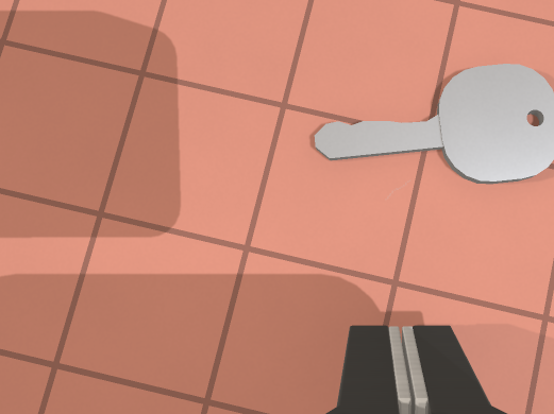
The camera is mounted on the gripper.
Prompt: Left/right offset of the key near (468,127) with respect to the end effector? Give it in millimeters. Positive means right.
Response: +17

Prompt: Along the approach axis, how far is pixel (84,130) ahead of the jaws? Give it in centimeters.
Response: 3

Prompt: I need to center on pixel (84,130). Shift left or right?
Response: left

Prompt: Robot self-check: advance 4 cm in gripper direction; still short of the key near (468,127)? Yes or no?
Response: No

